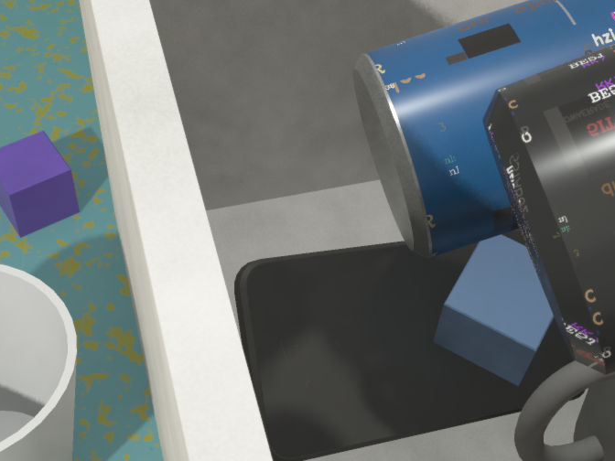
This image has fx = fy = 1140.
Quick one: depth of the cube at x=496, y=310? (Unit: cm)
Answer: 39.3 centimetres
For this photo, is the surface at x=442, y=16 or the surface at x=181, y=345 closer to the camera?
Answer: The surface at x=181, y=345
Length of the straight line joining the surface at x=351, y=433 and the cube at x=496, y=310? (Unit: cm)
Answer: 6.8 centimetres
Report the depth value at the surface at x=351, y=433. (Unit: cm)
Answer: 40.5 centimetres
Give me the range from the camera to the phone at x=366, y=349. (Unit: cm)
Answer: 41.2 centimetres
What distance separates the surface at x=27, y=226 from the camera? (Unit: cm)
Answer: 51.5 centimetres
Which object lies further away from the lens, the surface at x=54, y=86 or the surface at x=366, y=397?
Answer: The surface at x=54, y=86
